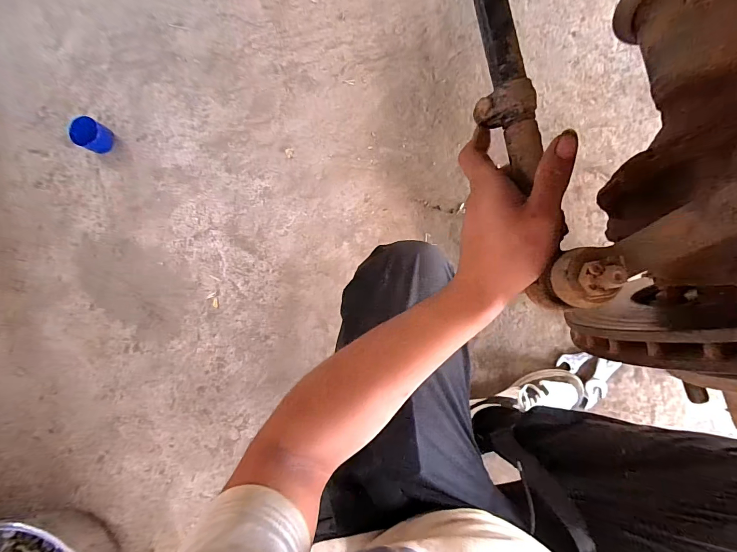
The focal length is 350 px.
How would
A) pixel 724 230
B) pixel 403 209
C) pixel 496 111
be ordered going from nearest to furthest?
pixel 724 230 → pixel 496 111 → pixel 403 209

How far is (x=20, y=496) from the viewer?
2.639 feet

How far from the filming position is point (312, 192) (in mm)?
764

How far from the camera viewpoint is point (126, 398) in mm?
791

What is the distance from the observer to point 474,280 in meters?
0.253

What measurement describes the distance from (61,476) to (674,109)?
129.5cm

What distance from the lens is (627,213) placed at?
0.291 metres

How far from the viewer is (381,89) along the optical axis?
2.472 feet

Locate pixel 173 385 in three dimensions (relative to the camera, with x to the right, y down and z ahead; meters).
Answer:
(-0.438, 0.246, 0.785)

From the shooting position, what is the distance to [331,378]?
29.6cm

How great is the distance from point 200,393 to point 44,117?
684mm

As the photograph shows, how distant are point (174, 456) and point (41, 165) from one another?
0.727m

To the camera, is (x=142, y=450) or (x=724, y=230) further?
(x=142, y=450)

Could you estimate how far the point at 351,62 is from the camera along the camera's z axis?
2.514 feet

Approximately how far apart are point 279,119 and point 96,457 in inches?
33.98

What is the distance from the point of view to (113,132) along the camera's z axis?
2.528ft

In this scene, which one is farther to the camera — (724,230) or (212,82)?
(212,82)

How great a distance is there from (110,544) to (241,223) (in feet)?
2.516

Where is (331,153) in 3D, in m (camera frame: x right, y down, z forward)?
(-0.081, -0.268, 0.766)

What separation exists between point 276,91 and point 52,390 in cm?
83.1

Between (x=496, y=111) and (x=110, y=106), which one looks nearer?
(x=496, y=111)

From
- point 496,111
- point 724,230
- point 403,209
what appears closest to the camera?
point 724,230

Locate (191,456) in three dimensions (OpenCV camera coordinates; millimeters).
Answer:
(-391, 399, 770)
